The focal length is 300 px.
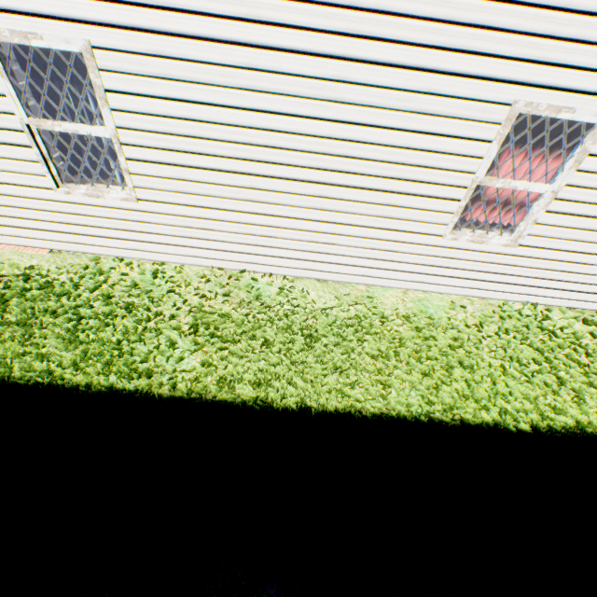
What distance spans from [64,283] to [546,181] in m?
6.31

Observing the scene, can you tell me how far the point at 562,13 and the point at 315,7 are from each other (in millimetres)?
2000

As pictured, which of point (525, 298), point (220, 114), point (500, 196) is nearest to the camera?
point (220, 114)

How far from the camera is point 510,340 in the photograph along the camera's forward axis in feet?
13.5

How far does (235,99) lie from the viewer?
2.97 m

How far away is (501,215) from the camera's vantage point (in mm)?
4074

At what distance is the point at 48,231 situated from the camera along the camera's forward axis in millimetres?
4234

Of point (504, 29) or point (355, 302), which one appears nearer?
point (504, 29)

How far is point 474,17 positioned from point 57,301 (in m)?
5.19

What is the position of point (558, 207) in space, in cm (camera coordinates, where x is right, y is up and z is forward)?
(313, 109, 359)

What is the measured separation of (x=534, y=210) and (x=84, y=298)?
5.72 m

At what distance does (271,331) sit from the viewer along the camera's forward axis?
3.77 m

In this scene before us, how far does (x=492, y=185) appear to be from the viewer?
137 inches

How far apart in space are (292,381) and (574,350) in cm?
397

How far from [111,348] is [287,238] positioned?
2.47m

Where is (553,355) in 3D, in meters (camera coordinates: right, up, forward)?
(3.41, -0.77, 3.99)

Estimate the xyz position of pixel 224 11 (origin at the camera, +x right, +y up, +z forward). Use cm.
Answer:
(-63, 242, 252)

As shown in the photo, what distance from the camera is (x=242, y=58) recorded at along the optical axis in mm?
2736

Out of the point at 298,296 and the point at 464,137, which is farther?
the point at 298,296

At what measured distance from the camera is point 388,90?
9.37ft

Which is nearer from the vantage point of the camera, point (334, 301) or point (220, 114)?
point (220, 114)

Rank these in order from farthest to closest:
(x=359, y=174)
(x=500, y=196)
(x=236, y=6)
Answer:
(x=500, y=196) → (x=359, y=174) → (x=236, y=6)

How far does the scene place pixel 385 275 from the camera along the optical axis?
14.7 feet
